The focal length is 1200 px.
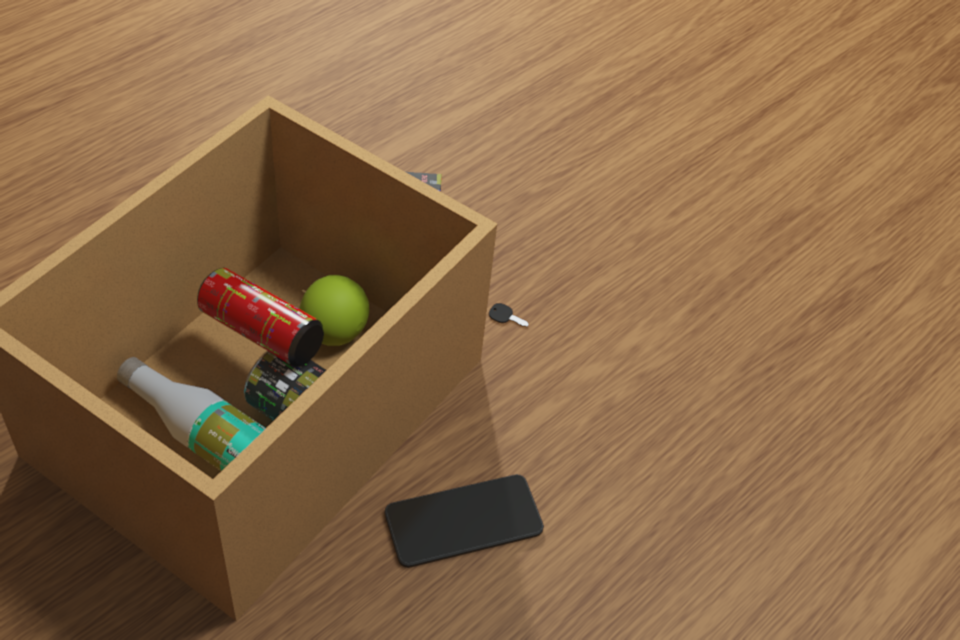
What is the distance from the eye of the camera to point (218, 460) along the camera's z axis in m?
1.19

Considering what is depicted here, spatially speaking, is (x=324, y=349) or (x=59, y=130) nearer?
(x=324, y=349)

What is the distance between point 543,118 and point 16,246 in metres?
0.69

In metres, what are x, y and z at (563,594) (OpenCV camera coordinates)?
(0.082, 0.269, 1.173)

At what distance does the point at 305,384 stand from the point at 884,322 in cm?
70.0

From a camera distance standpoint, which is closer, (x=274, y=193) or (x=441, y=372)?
(x=441, y=372)

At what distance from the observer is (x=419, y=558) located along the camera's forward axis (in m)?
1.18

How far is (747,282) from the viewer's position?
4.783 ft

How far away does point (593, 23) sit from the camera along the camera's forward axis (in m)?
1.77

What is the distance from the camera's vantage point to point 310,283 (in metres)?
1.40

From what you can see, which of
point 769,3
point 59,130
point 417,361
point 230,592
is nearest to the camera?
point 230,592

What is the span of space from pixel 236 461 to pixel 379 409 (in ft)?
0.69

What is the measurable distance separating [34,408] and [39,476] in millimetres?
148

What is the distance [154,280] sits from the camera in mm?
1250

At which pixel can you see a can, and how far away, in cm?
(260, 316), 120.5 cm

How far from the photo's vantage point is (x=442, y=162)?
1.55 m

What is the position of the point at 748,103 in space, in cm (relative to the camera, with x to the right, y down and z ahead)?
(37.6, -30.3, 167.7)

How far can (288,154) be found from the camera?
51.25 inches
